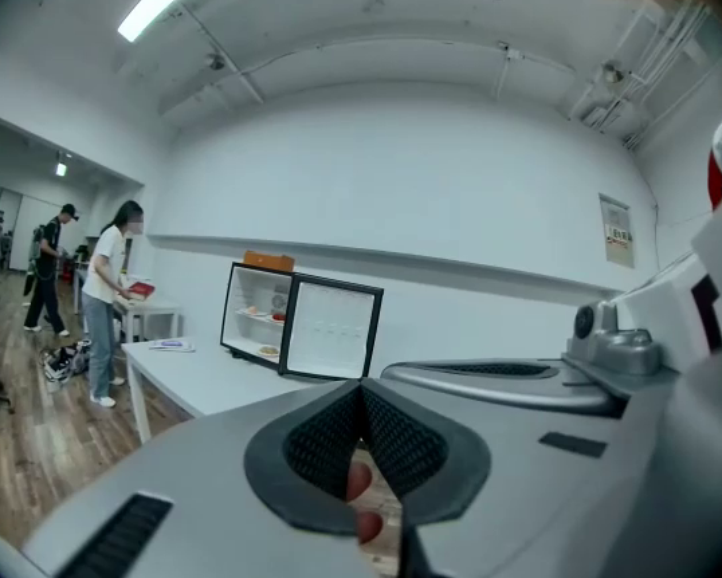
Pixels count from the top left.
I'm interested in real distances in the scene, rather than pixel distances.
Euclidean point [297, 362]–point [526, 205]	1660 millimeters
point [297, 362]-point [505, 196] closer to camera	point [297, 362]
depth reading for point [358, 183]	1318 millimeters
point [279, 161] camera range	1473 millimeters
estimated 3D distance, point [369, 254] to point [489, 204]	862 millimeters
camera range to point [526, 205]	1077 millimeters
